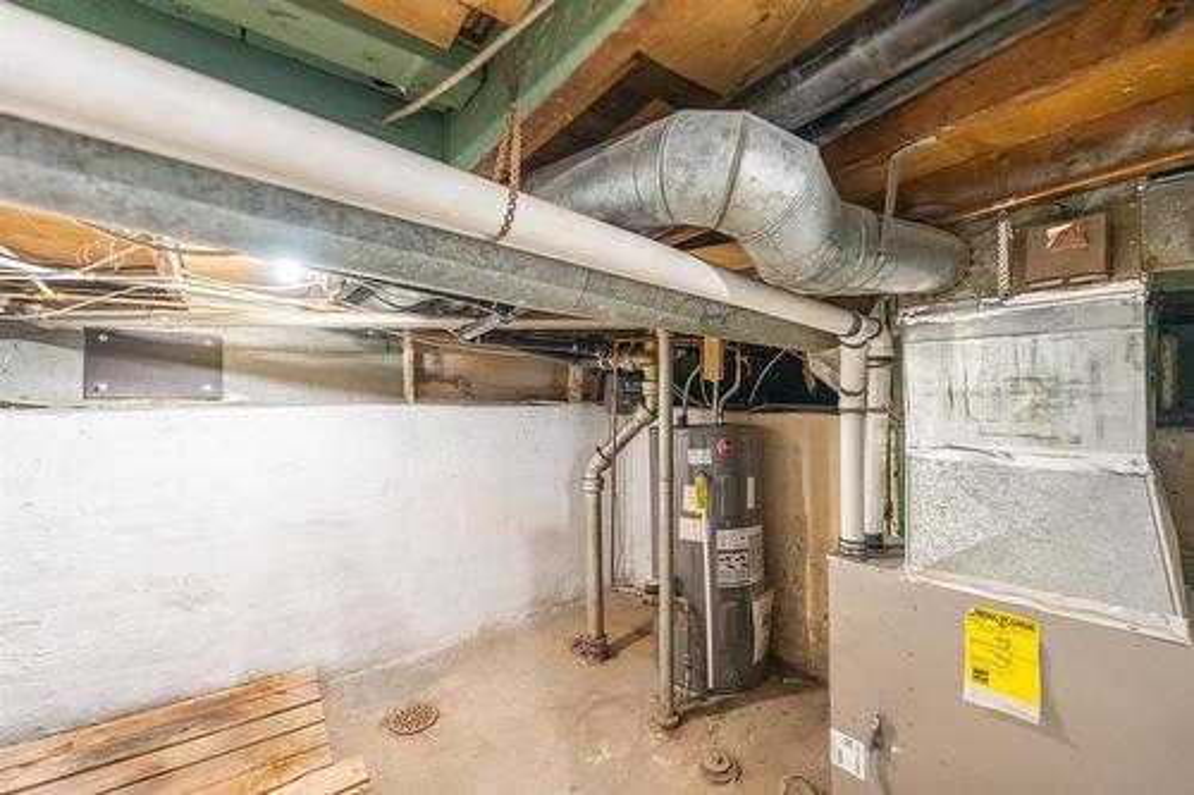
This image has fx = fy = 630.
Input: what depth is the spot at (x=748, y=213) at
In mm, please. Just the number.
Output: 1398
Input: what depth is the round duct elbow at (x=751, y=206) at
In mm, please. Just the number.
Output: 1385
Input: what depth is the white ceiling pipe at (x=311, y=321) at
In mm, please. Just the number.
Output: 2595
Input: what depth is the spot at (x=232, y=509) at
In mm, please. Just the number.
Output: 3025
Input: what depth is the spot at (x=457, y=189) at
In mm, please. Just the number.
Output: 1207
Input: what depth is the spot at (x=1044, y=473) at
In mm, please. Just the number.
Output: 1722
